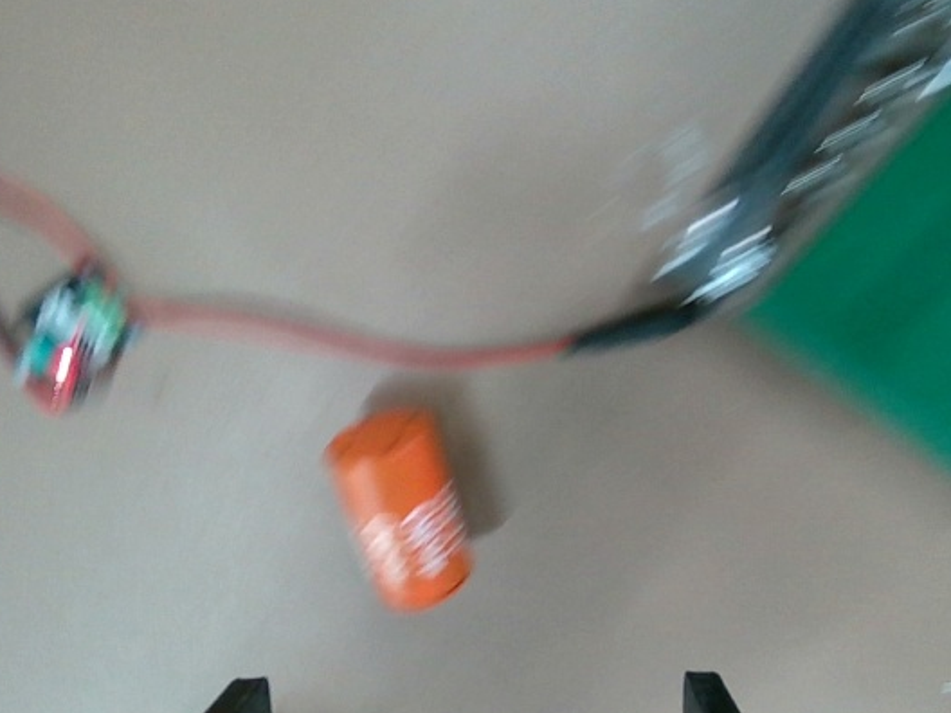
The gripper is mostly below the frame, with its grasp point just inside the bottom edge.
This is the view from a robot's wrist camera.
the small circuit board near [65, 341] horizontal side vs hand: Left
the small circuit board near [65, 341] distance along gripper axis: 14.4 centimetres
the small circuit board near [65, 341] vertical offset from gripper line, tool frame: 8.7 centimetres up
